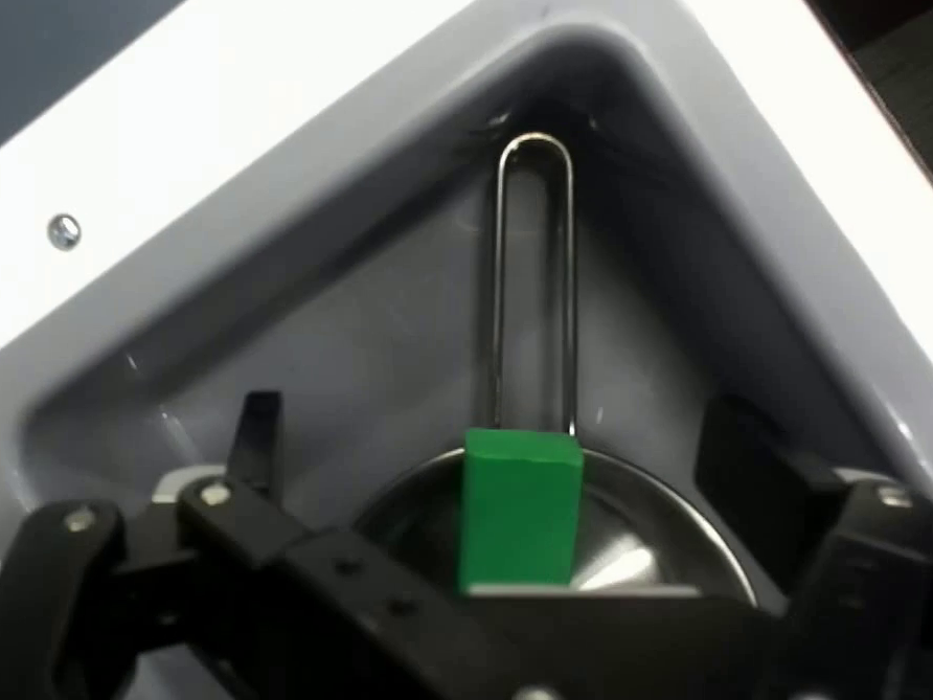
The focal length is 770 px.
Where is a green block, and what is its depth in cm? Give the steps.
Position in the image: (522, 463)
Edges: (461, 509), (576, 516)
Size in the image = sqrt((576 - 461)**2 + (516 - 509)**2) = 115 px
Real size ~ 2.9 cm
Depth = focal length * real size / size in the image = 770 * 2.9 / 115 = 19.4 cm
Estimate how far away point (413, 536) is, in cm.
22.8
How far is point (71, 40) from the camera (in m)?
0.169
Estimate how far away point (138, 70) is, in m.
0.167
